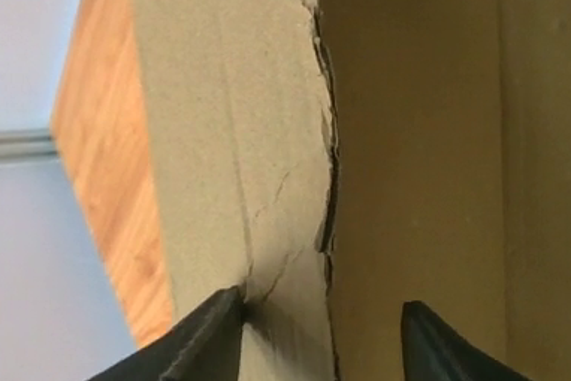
**What's the fingertip-to-target distance if the target is the box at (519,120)?
a) 25.0 centimetres
b) 58.0 centimetres
c) 38.0 centimetres
d) 16.4 centimetres**
d) 16.4 centimetres

